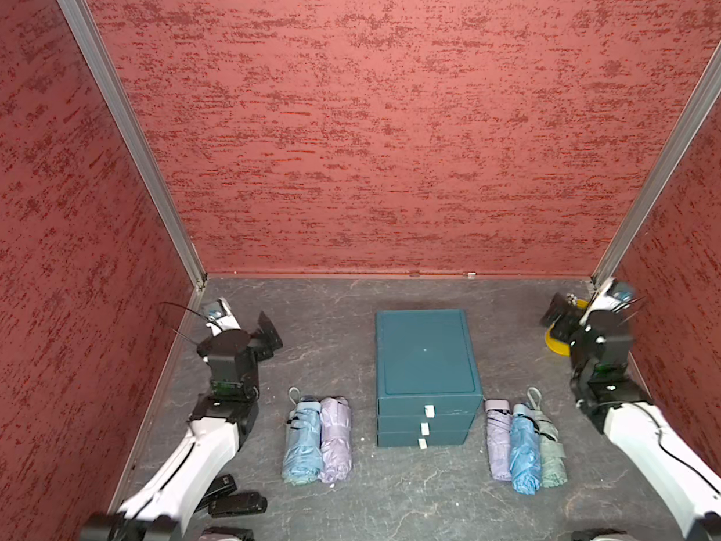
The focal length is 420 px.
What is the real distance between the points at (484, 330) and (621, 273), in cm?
43.3
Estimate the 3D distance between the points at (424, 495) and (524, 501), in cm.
20.0
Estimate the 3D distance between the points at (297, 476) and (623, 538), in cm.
55.6
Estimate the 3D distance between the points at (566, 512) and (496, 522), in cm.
14.1
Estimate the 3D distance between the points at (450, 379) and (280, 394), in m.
0.438
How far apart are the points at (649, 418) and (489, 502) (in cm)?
40.0
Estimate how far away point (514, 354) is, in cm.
108.0
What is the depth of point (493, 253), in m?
1.221
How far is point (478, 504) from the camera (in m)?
0.838
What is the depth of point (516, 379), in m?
1.023
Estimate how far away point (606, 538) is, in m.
0.648
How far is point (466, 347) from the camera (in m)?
0.804
